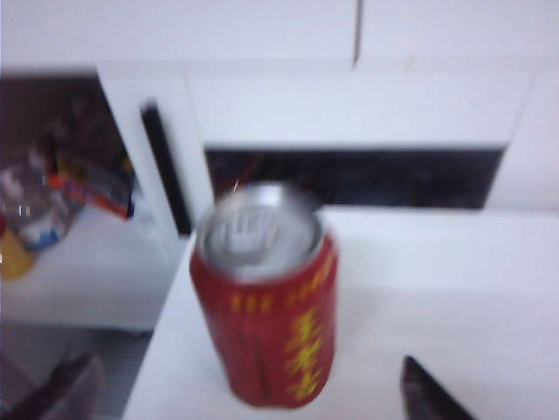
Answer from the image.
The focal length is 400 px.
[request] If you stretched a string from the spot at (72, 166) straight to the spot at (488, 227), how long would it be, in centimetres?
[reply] 68.3 centimetres
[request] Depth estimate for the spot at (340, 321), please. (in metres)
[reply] 0.255 metres
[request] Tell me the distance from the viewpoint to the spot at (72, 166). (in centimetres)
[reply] 72.0 centimetres
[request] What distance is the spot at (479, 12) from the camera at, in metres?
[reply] 0.257 metres
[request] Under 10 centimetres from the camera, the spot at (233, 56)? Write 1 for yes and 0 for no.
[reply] 0
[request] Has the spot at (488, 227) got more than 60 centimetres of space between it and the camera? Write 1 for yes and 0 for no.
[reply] 0
